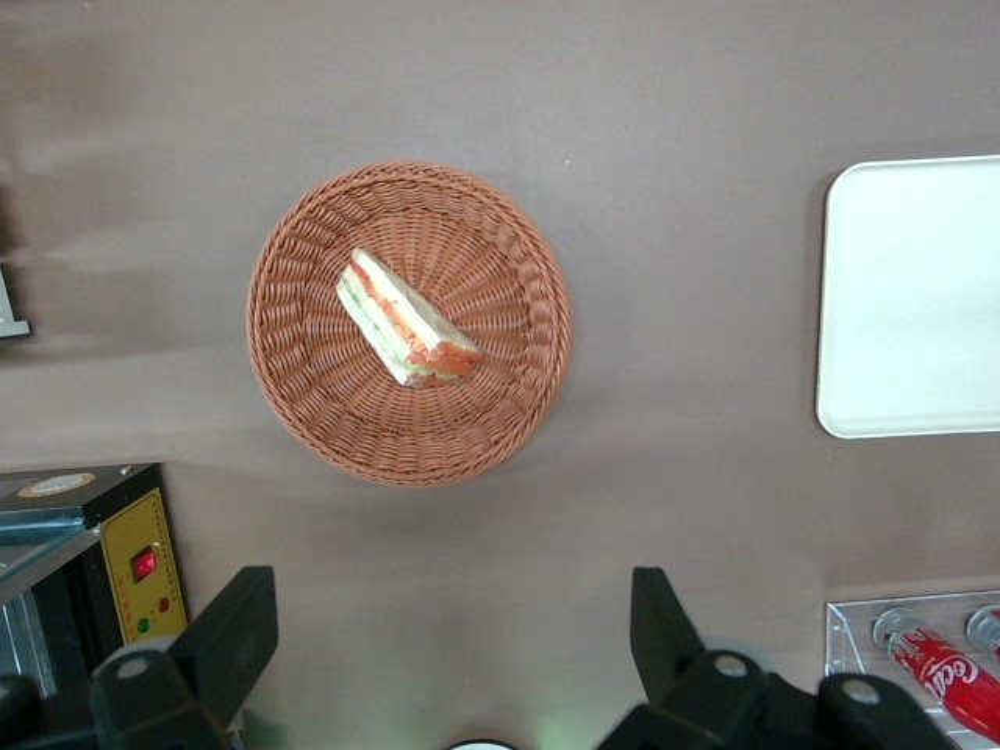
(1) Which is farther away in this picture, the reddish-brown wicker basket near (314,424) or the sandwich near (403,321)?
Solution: The reddish-brown wicker basket.
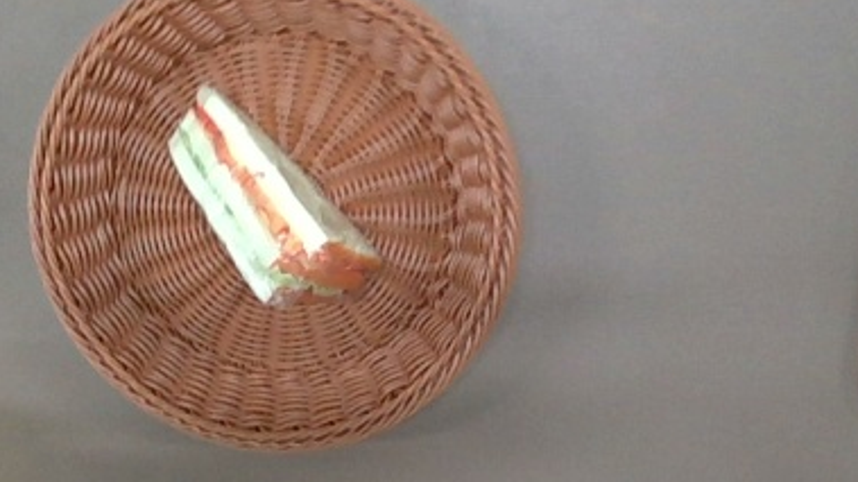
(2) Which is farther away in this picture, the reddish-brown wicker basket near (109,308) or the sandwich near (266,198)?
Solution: The reddish-brown wicker basket.
